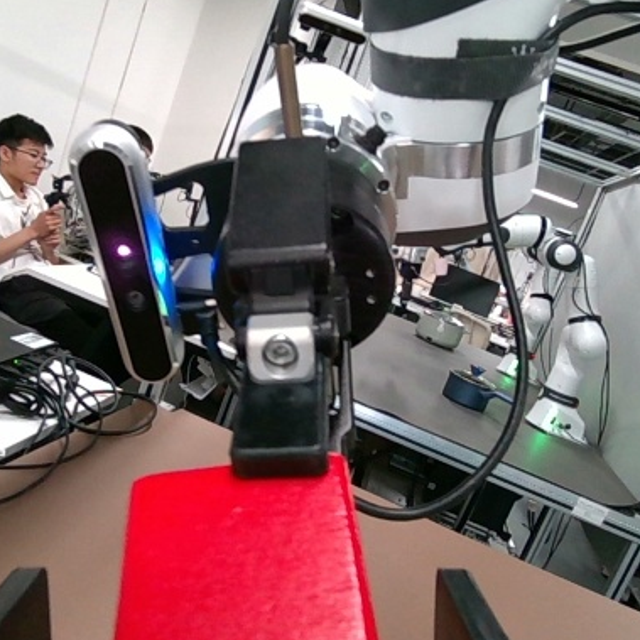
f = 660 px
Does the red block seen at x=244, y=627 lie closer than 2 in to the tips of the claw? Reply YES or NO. YES
